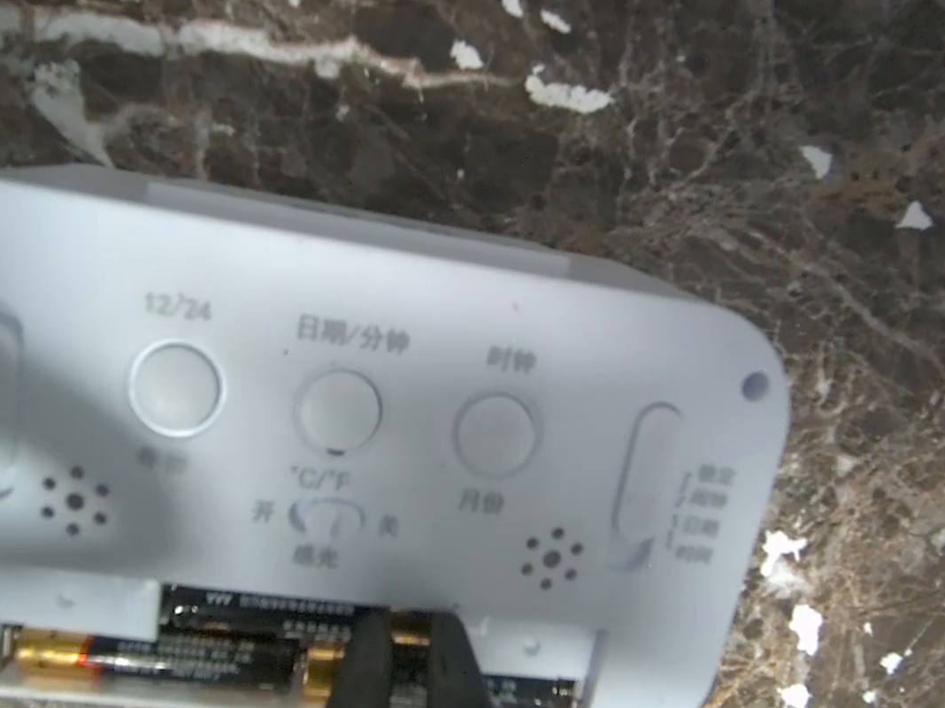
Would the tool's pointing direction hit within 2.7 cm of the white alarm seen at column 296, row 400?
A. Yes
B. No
B
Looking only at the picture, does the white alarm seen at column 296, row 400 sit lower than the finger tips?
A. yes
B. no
B
